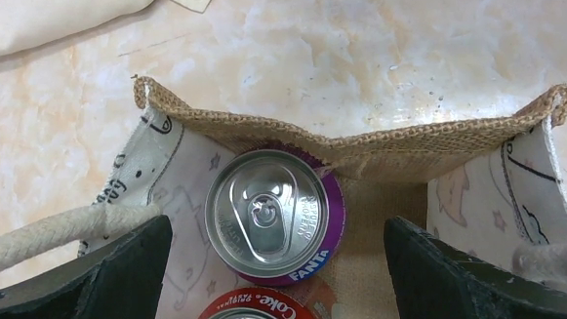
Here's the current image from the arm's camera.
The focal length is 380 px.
> Along the gripper's forward direction, how far do the fingertips have left to the purple can at <275, 217>, in cm? Digits only.
0.8
